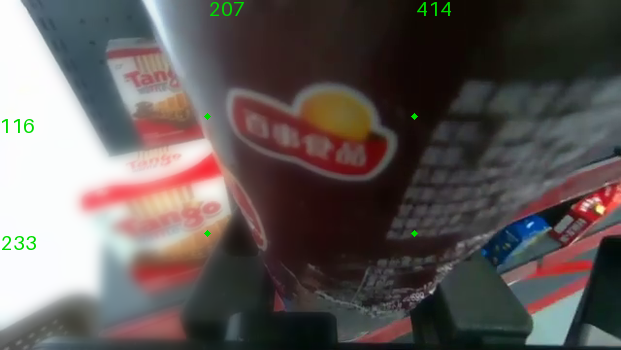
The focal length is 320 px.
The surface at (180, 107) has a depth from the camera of 44.7 centimeters.
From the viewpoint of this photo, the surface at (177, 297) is 30.2 centimeters away.
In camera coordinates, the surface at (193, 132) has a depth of 47.5 centimeters.
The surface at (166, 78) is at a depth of 41.6 centimeters.
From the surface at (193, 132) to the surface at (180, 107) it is 4.3 centimeters.
